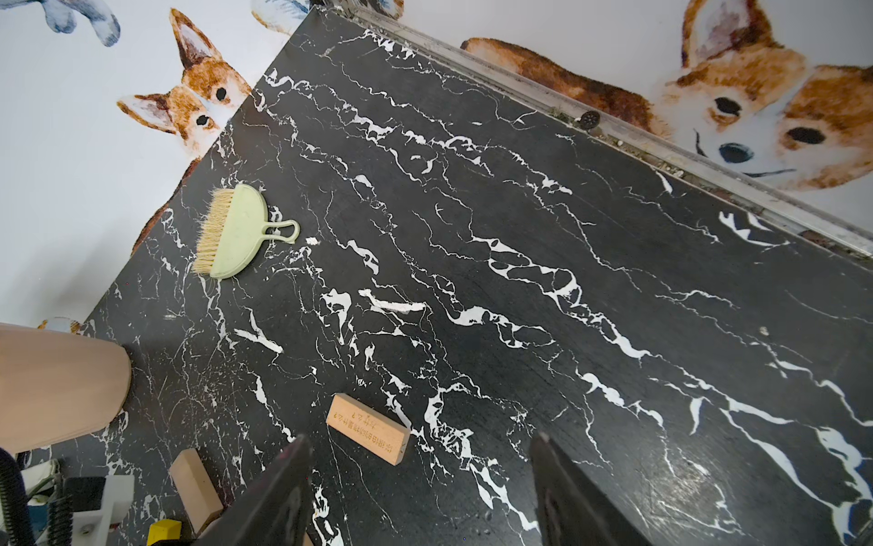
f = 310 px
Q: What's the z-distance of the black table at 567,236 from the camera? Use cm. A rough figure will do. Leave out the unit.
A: 25
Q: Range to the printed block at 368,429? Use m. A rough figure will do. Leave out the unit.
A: 0.26
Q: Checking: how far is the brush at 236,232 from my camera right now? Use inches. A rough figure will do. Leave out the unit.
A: 15
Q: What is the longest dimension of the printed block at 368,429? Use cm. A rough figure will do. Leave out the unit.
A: 8
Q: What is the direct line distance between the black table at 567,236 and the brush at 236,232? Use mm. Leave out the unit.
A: 382
